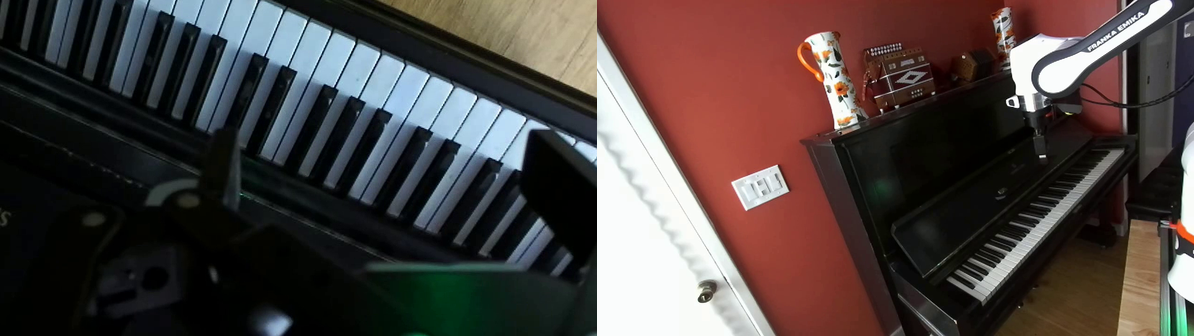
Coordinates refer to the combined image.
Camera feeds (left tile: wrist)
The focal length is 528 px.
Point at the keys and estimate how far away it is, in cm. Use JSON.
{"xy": [260, 26], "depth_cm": 47.9}
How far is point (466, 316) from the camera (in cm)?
8.5
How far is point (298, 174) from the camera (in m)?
0.52
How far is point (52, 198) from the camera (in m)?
0.44
